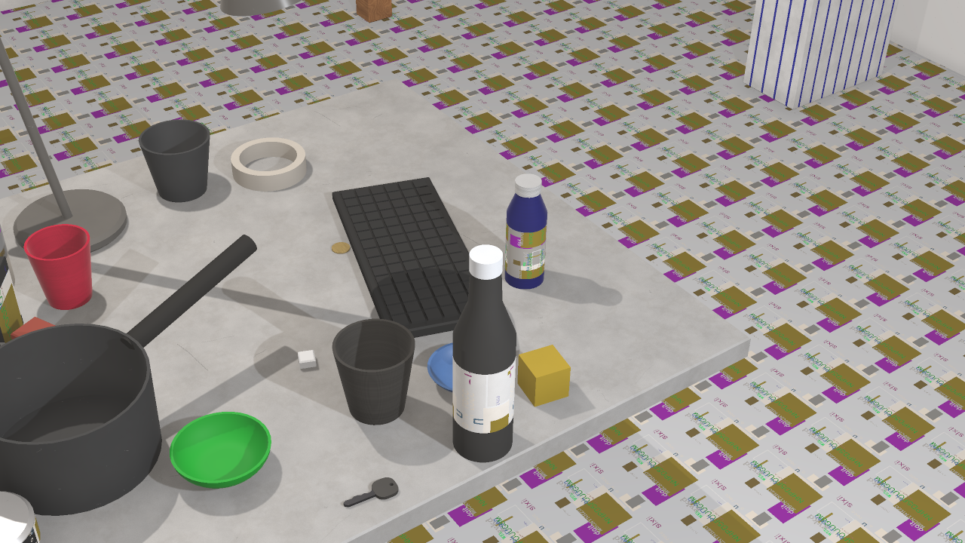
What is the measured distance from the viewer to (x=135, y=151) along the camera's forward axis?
326.2cm

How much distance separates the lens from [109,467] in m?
1.114

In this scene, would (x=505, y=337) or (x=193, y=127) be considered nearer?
(x=505, y=337)

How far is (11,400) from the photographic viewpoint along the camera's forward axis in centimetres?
120.2

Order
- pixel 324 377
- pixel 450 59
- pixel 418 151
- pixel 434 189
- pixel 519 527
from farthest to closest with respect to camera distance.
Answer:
pixel 450 59
pixel 519 527
pixel 418 151
pixel 434 189
pixel 324 377

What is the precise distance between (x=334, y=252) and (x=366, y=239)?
0.043 meters

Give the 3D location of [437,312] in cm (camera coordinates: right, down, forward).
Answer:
(-5.0, 4.6, 134.8)

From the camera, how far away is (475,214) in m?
1.538

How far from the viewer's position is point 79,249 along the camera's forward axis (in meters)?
1.381

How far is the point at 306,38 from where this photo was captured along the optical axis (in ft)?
12.584

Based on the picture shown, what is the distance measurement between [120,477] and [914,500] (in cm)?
165.0

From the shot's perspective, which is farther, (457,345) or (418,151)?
(418,151)

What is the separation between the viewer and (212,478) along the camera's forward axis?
1.159m

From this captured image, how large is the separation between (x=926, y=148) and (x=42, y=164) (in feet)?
8.485

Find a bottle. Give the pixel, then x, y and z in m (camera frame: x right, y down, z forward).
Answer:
(525, 234), at (0.049, -0.041, 1.366)

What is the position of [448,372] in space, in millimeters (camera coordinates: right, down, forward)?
(-37, 108, 1286)

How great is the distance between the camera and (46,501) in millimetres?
1112

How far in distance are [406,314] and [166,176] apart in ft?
1.297

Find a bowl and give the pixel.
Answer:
(220, 449)
